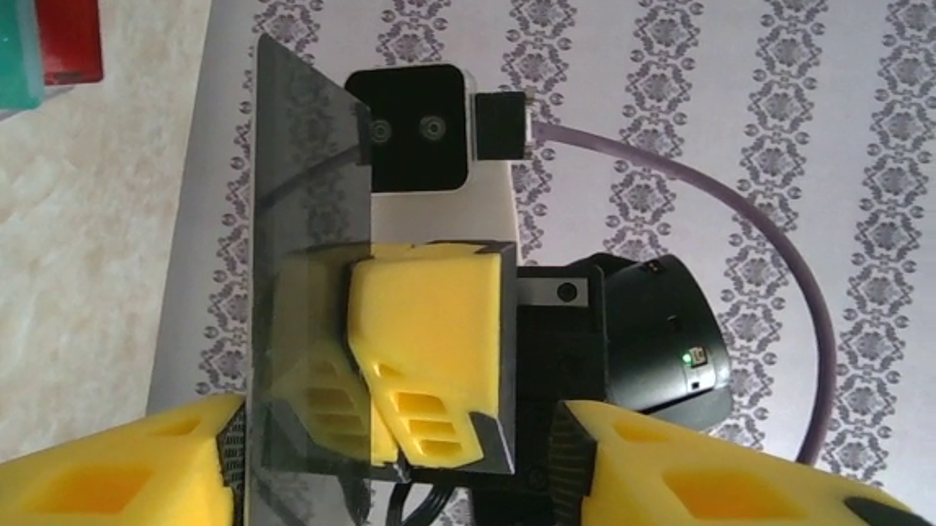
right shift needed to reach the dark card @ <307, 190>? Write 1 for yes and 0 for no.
0
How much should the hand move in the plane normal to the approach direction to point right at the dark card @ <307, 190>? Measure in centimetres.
It's 1.6 cm to the left and 2.7 cm up in the gripper's frame.
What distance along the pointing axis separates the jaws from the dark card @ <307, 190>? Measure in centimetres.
It's 2.4 cm.
